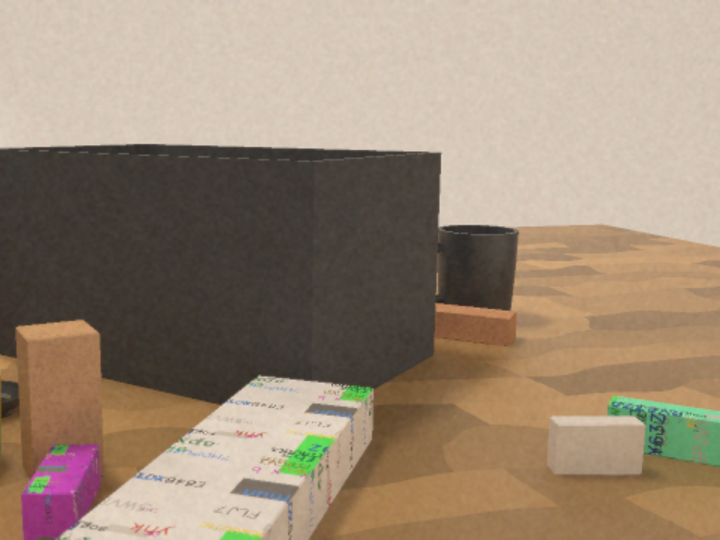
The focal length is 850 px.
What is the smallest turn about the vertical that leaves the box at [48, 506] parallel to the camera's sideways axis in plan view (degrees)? approximately 83 degrees
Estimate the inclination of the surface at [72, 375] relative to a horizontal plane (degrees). approximately 90 degrees
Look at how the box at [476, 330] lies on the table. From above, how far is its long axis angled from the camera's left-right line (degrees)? approximately 22 degrees
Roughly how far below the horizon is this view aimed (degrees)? approximately 10 degrees
